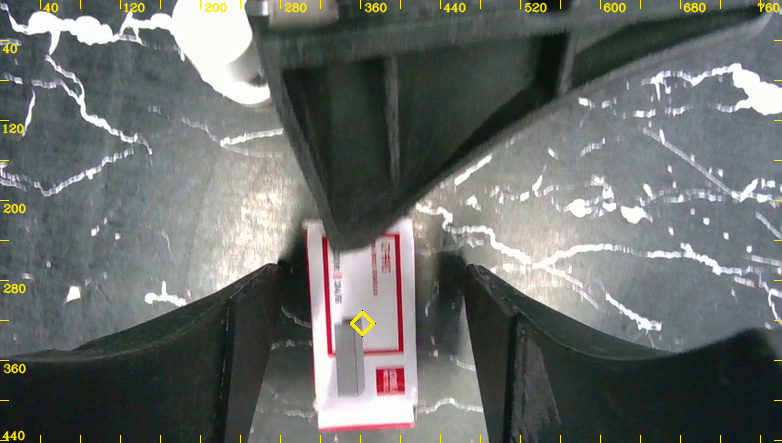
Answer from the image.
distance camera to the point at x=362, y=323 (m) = 0.148
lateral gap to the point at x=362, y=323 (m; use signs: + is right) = -0.003
